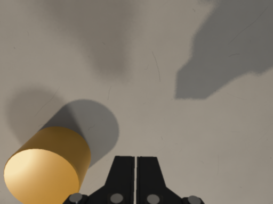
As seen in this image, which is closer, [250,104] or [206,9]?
[206,9]

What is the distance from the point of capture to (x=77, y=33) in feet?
0.437

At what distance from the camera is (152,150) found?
0.162 m

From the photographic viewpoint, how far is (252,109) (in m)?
0.150

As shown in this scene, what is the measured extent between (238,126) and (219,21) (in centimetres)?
8.2

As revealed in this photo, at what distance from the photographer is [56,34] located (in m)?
0.134

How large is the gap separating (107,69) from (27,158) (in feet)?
0.262

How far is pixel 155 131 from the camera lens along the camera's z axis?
15.6 cm

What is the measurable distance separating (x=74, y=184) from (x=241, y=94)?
0.138 metres

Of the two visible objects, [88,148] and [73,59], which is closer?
[73,59]

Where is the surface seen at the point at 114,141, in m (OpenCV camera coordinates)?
(-0.018, 0.033, 0.159)

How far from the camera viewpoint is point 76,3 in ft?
0.418

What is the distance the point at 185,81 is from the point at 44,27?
0.348 feet

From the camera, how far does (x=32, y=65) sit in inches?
5.52

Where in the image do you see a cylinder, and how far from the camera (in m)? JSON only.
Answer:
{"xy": [48, 166], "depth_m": 0.128}

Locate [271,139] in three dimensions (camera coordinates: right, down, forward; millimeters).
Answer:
(110, 31, 157)

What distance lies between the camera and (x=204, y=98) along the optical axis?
0.482ft
